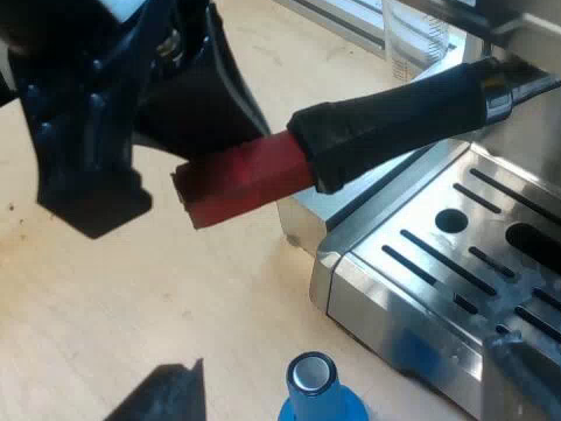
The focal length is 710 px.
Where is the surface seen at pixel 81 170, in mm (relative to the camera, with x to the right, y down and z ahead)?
(-49, -10, 179)

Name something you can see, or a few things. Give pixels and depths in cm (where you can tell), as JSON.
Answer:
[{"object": "slotted drip tray", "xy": [491, 262], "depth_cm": 38.3}, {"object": "blue tamper", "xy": [320, 416], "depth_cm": 35.0}, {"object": "measuring glass", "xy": [411, 35]}]

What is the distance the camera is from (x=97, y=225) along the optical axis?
0.622 feet

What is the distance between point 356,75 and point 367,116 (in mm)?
350

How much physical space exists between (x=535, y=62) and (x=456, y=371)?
18.1 centimetres

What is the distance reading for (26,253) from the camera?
51.4 cm

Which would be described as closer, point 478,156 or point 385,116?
point 385,116

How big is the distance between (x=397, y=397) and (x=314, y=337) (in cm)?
6.4

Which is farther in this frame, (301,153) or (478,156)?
(478,156)

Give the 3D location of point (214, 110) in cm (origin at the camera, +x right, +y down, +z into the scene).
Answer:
(-2.2, -3.3, 23.7)

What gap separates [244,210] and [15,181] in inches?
14.17

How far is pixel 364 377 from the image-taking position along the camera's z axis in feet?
1.344

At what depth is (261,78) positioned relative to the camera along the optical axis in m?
0.610

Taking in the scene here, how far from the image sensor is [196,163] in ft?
0.846

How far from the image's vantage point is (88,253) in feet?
1.659

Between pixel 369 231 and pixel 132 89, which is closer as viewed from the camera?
pixel 132 89

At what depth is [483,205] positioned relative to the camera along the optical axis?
1.345 feet

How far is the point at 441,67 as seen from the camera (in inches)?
19.97
